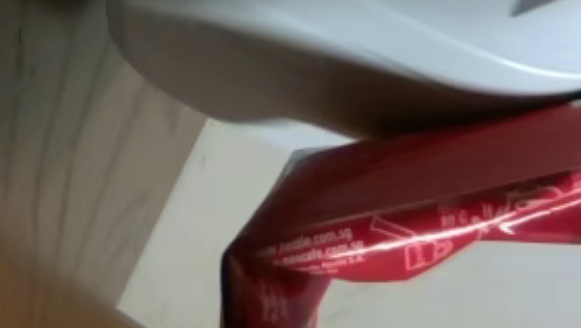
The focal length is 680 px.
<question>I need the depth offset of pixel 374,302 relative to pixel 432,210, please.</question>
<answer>377 mm</answer>
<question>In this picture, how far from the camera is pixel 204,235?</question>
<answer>509 mm</answer>
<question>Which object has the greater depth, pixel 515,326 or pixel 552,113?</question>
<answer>Pixel 515,326</answer>
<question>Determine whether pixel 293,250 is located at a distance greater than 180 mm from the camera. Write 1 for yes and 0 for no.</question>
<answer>0</answer>
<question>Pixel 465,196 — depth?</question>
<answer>81 mm</answer>
